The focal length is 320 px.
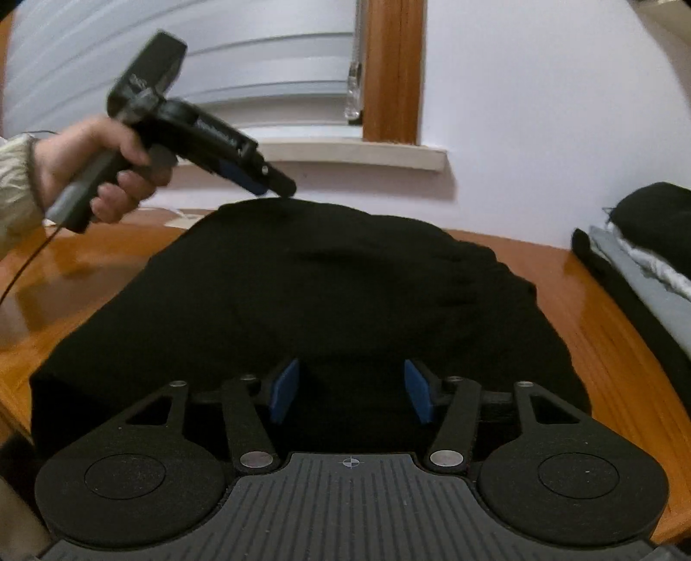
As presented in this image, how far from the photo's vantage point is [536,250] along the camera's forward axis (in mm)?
432

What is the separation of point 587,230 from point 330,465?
0.513 metres

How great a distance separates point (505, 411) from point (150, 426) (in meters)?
0.097

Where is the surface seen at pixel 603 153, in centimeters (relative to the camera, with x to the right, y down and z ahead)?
(36.7, -20.0, 33.9)

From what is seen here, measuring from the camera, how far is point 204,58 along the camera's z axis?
0.447 m

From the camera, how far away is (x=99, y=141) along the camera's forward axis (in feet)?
0.612

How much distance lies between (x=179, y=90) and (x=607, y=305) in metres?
0.788

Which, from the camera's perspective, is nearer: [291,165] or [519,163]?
[519,163]

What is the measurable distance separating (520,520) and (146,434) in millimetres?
82

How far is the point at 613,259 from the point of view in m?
0.332

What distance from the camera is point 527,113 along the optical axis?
0.349 meters

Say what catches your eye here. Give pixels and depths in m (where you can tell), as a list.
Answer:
- wooden table [605, 345]: 0.247 m
- black garment [324, 281]

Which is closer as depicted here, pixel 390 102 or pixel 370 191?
pixel 390 102

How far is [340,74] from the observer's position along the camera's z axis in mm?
437

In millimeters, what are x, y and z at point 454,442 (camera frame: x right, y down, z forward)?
(23, 35, 66)

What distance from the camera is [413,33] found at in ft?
1.075

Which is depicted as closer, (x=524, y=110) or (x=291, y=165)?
(x=524, y=110)

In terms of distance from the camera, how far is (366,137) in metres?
0.404
